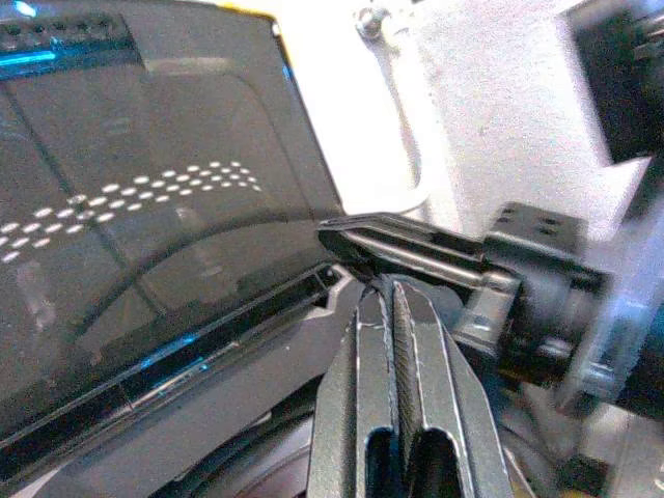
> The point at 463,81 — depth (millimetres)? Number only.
700
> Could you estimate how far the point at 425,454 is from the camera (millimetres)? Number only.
65
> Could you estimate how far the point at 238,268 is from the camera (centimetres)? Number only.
40.6
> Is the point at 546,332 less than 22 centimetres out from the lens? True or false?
true
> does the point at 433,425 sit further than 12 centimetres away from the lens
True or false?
false
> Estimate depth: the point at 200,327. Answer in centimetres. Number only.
38.2
